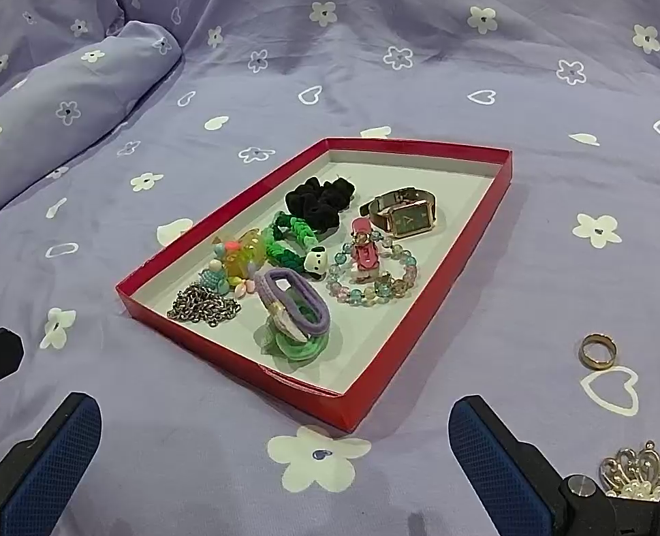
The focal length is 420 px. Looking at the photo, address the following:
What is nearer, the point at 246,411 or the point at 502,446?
the point at 502,446

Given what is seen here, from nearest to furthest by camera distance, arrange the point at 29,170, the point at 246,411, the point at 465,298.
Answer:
the point at 246,411 → the point at 465,298 → the point at 29,170

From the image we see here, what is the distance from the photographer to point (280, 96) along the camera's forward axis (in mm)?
580

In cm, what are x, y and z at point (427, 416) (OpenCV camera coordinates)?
(4.7, 6.9, 18.5)

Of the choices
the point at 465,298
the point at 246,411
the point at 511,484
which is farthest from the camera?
the point at 465,298

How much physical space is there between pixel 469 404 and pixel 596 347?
0.149 meters

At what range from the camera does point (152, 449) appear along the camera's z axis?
176mm

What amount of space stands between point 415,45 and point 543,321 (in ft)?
1.512

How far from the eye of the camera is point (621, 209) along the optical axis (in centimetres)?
28.8

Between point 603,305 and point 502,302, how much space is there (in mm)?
70

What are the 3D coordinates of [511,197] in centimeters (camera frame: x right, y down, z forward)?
(15.6, -6.0, 33.2)

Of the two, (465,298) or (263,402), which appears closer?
(263,402)

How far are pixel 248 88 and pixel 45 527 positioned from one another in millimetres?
652

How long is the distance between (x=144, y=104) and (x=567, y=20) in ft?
2.424

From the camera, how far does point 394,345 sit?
19.9 centimetres

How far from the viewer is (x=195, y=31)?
699mm

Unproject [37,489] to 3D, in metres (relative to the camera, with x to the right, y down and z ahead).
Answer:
(-0.061, 0.048, 0.064)

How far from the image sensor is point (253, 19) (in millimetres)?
615

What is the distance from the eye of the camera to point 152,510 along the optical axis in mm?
149

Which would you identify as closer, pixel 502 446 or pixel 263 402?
pixel 502 446

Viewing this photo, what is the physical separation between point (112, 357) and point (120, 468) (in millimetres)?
96

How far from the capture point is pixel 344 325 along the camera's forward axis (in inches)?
9.77

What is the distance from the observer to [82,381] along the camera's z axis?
232 mm
